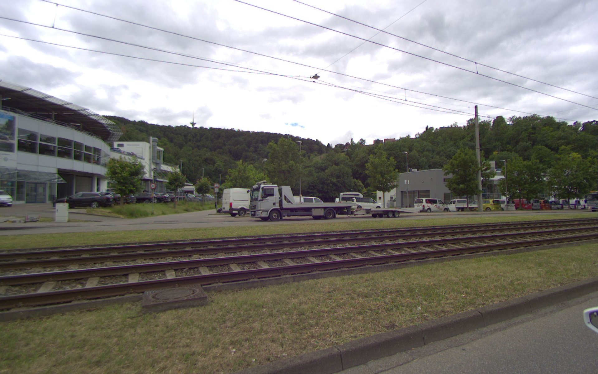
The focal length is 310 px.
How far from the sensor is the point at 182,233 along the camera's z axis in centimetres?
1088

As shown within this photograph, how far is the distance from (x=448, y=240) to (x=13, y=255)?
40.6ft

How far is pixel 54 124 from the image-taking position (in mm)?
37570

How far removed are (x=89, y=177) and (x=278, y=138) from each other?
36.8 meters

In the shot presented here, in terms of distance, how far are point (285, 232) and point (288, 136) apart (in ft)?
62.7

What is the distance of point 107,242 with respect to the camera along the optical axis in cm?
942

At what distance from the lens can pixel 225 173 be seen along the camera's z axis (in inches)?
1401

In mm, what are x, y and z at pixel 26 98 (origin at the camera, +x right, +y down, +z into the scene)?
(-32951, -10418, 36725)

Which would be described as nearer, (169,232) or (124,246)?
(124,246)

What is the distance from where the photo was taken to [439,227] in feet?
48.3

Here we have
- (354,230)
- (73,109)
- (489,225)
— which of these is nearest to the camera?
(354,230)

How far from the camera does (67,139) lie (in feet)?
141

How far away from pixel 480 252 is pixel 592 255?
236 centimetres

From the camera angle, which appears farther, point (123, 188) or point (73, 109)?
point (73, 109)

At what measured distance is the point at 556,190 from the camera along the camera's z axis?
4806 cm

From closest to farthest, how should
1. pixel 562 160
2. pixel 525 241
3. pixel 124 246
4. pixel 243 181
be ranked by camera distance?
pixel 124 246
pixel 525 241
pixel 243 181
pixel 562 160

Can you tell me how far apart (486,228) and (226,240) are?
458 inches

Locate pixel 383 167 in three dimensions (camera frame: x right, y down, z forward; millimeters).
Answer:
(9077, -2289, 33802)

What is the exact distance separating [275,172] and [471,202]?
29623 mm

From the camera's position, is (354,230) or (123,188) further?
(123,188)

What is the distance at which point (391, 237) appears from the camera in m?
11.3

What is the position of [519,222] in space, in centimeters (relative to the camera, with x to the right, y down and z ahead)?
(1254, 181, 1761)

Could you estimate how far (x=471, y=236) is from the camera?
432 inches
